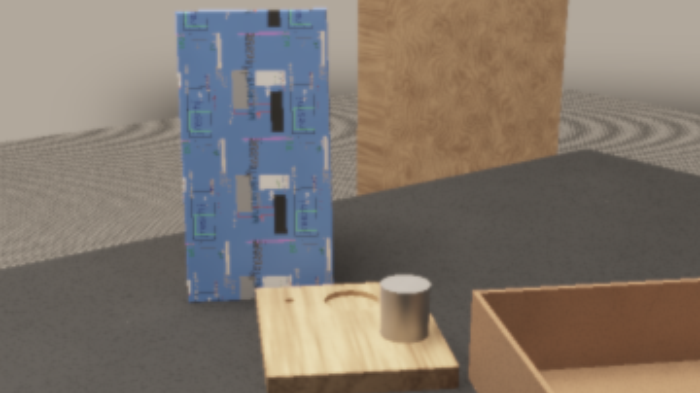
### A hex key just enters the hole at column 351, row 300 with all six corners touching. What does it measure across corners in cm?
2.7 centimetres

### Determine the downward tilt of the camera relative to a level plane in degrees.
16 degrees

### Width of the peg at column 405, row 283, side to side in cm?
2.3 centimetres

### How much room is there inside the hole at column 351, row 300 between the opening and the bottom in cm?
0.3 centimetres

